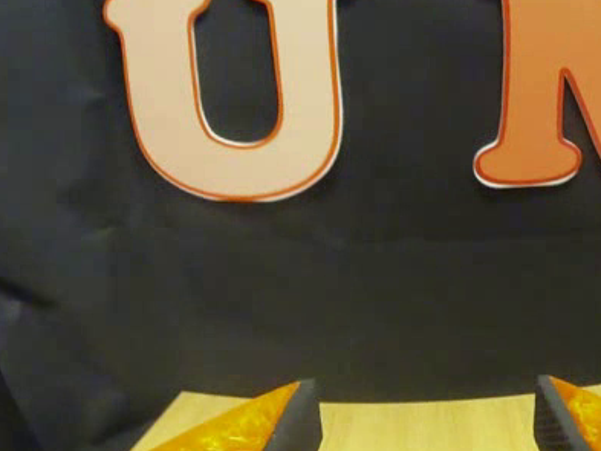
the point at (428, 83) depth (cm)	46.7
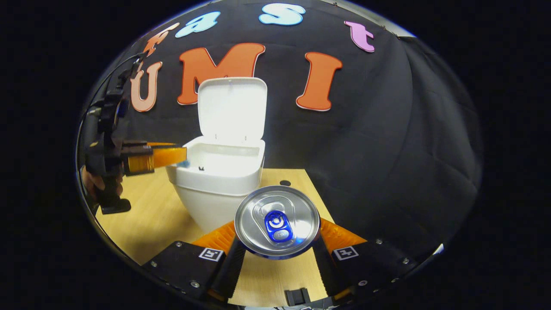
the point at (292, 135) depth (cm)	57.8
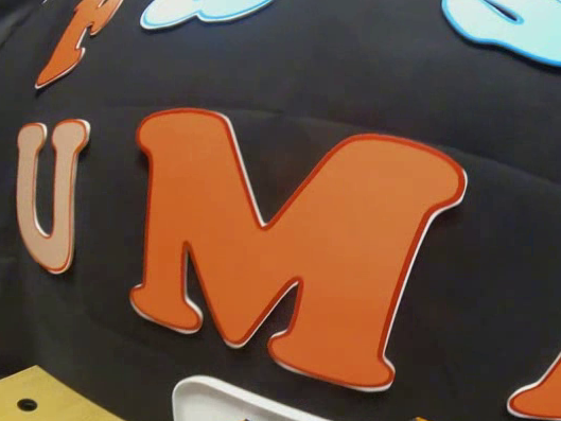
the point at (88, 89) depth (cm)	39.9
